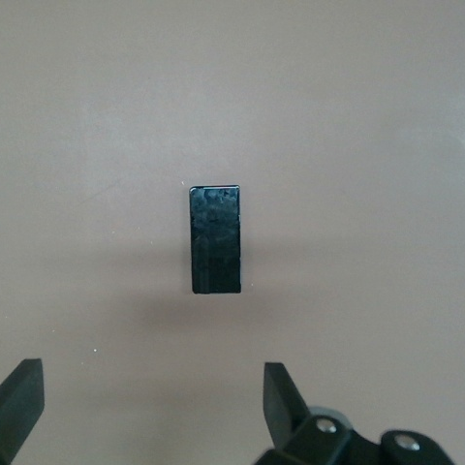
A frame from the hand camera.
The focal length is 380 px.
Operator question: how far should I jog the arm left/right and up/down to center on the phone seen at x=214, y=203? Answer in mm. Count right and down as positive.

[+61, -59]

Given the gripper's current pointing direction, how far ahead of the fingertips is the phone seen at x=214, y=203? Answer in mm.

381

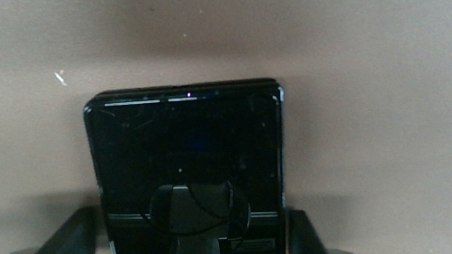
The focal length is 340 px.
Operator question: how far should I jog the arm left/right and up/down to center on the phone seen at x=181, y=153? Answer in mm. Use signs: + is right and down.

[-3, -43]

